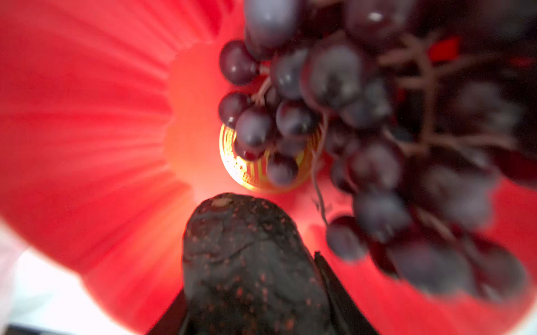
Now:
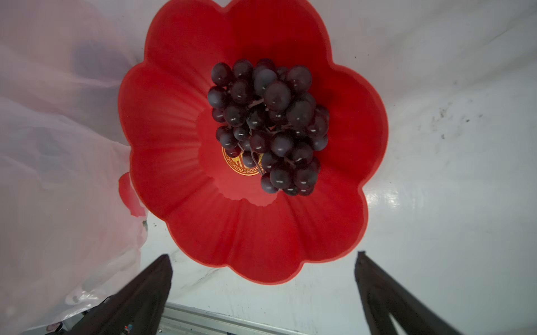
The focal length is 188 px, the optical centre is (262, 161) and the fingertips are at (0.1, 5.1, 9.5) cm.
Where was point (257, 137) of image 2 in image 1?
[380, 152]
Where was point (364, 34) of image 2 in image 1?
out of view
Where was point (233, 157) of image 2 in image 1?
[246, 159]
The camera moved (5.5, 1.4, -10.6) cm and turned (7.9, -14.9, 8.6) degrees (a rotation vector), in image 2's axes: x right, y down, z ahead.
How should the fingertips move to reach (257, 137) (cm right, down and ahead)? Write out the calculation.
Same point in image 1: (380, 152)
Lens distortion: small
Corrected for the turn = (380, 152) rotated by (-7.9, 14.9, -8.6) degrees = (461, 153)
Parallax in x = 461 - 257 = 204 px
Pixels from centre = 461 - 262 = 199 px
Depth = (focal length * move right - pixels from centre * move ahead) / parallax = (188 * 5.5 - 199 * (-10.6)) / 204 = (1034 - (-2109.4)) / 204 = 3143.4 / 204 = 15.4 cm
Right of the camera ≈ -0.4 cm
Down from the camera ≈ -1.8 cm
From the fingertips = (right, down, depth) - fingertips = (-0.4, -1.8, 15.4) - (0.1, 5.1, 9.5) = (-0.5, -6.9, 5.9) cm
Between the fingers? no
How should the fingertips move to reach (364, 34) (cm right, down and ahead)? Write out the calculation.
Same point in image 1: out of view, so can't triangulate
Estimated depth ≈ 15.6 cm
Right of the camera ≈ 8.5 cm
Down from the camera ≈ -9.8 cm
From the fingertips = (right, down, depth) - fingertips = (8.5, -9.8, 15.6) - (0.1, 5.1, 9.5) = (8.4, -14.9, 6.1) cm
Between the fingers? no
